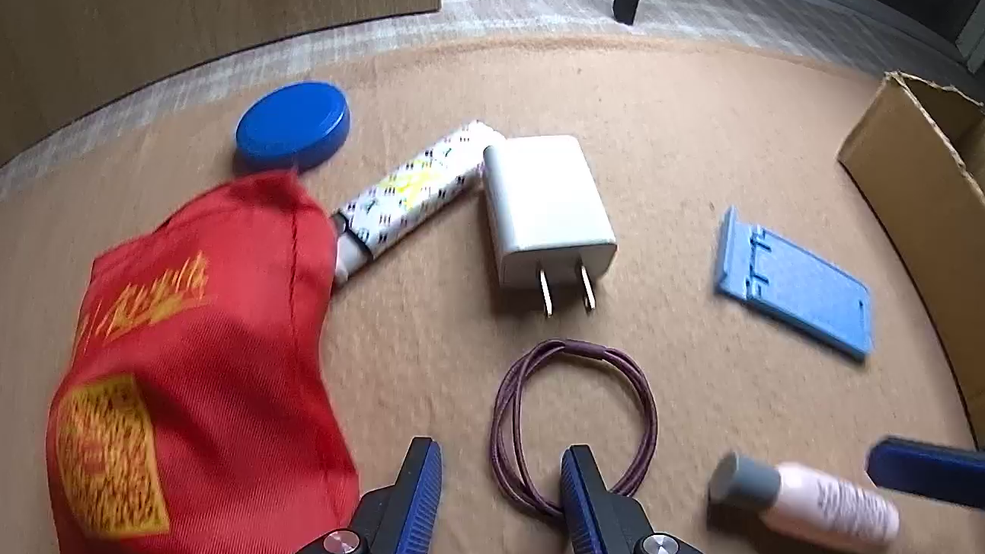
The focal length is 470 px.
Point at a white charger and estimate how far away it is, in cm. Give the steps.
Location: (551, 229)
Edges: (492, 233), (607, 215)
Span in the image = √((607 - 492)² + (233 - 215)²) = 116 px
True span ≈ 3.5 cm
Depth = focal length · true span / span in the image = 470 · 3.5 / 116 = 14.2 cm
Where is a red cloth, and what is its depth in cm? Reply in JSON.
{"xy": [195, 439], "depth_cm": 8.4}
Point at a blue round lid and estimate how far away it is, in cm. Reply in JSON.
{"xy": [297, 126], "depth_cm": 16.3}
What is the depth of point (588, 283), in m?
0.14
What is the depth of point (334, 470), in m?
0.10
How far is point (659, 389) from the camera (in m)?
0.14
